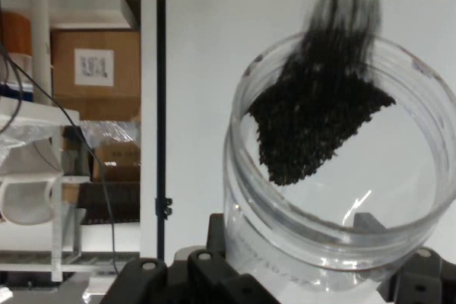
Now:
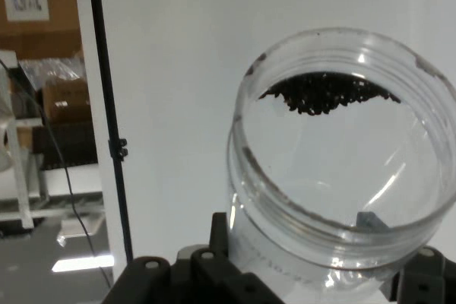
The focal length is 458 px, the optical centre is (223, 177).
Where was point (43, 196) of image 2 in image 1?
[76, 251]
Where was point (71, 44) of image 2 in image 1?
[130, 109]
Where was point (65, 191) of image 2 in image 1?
[99, 249]
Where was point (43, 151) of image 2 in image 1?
[86, 207]
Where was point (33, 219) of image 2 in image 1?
[63, 273]
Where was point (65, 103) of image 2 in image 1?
[114, 163]
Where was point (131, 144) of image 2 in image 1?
[174, 206]
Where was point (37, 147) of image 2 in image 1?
[81, 202]
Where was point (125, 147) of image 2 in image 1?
[170, 206]
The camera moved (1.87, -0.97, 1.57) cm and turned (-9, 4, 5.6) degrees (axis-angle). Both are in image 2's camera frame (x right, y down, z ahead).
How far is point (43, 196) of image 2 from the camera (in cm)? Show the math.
In image 1: (76, 251)
Lens distortion: small
Without the rotation = (76, 251) rotated by (9, -4, -5.6) degrees = (47, 195)
Disparity in x = 47 - 43 = 4 px, too small to triangulate
Depth by eye ≈ 358.3 cm
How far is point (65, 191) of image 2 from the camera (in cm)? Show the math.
In image 1: (99, 249)
Lens distortion: small
Without the rotation = (99, 249) rotated by (9, -4, -5.6) degrees = (70, 191)
Disparity in x = 70 - 65 = 5 px, too small to triangulate
Depth by eye ≈ 357.3 cm
